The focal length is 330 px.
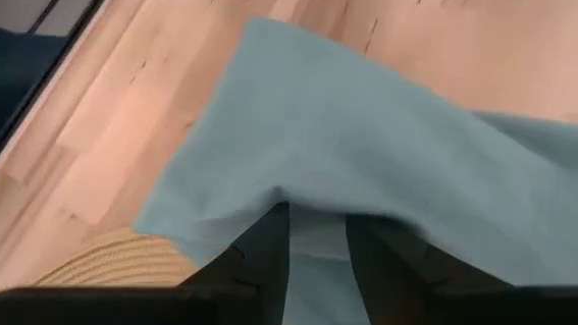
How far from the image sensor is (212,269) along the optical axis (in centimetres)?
6.3

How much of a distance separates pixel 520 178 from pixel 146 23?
29.0 centimetres

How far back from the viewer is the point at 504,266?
0.422ft

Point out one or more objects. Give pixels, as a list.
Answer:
- teal napkin (367, 148)

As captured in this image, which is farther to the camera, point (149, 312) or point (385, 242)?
point (385, 242)

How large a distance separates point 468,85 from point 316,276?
0.127 metres

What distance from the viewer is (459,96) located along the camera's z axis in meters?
0.174

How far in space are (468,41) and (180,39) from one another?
0.202 metres

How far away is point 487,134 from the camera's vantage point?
0.151 meters

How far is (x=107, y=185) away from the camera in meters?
0.223

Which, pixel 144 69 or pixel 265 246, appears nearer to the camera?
pixel 265 246

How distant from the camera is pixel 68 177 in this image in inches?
9.28

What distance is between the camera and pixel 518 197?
0.140m

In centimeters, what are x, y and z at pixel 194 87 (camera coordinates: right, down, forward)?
(-6.8, -5.4, 23.4)

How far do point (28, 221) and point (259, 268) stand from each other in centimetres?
24.7

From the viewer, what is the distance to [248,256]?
68 millimetres

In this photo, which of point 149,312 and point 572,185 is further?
point 572,185

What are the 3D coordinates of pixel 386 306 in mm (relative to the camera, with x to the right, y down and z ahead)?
(22, 33, 75)
